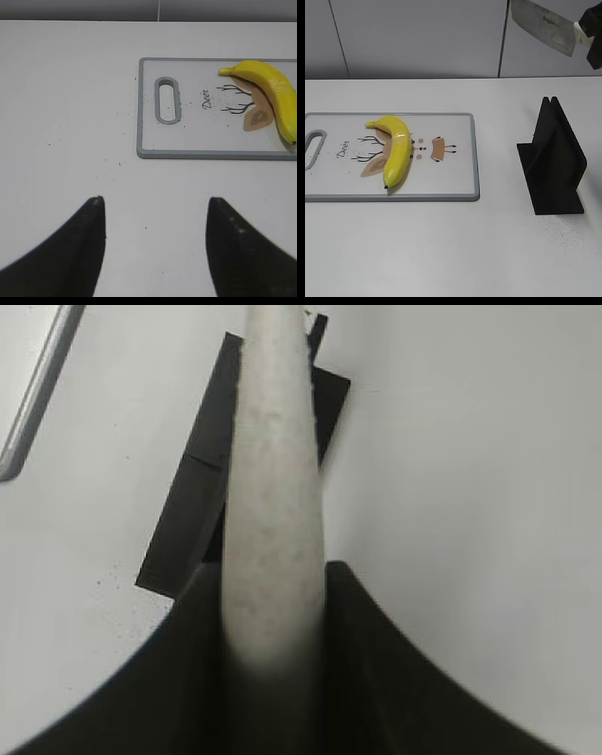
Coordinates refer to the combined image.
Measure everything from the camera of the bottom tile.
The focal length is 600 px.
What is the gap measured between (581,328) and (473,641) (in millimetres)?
199

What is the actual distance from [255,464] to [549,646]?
1.084 feet

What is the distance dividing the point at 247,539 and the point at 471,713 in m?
0.045

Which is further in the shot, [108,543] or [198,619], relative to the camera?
[108,543]

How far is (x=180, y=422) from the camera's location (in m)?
0.349

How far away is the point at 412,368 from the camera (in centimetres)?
35.3

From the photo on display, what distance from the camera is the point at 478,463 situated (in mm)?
363

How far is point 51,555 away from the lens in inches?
13.93

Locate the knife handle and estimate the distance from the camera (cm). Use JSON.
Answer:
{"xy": [272, 487], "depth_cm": 10.2}

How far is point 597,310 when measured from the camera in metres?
0.355

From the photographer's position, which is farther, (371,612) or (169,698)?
(371,612)

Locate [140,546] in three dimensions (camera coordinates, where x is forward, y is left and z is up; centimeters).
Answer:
(35.7, 9.6, -0.9)

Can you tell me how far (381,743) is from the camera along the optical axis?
0.067 metres

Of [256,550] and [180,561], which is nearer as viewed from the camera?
[256,550]

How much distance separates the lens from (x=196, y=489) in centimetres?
35.2

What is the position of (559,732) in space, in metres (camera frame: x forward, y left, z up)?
(0.389, -0.160, -0.125)

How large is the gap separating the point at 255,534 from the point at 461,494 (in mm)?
286

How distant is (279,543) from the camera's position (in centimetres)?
10.0
